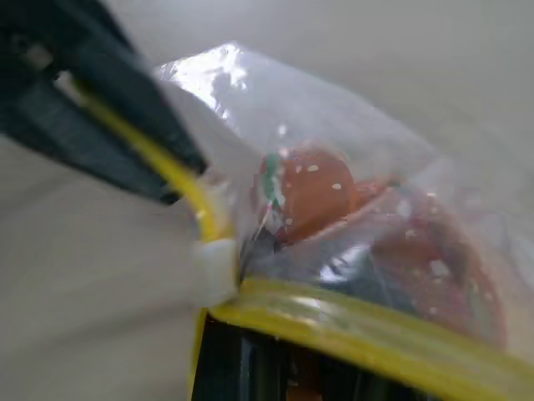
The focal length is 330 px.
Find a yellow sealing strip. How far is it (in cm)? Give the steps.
Location: (382, 340)
Edges: (366, 368), (386, 308)
Span in the image = sqrt((386 - 366)^2 + (368 - 308)^2) = 63 px
Physical span: about 1.1 cm
Depth = focal length * physical span / span in the image = 330 * 1.1 / 63 = 5.8 cm
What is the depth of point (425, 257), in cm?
10.3
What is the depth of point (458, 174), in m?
0.178
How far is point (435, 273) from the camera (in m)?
0.100
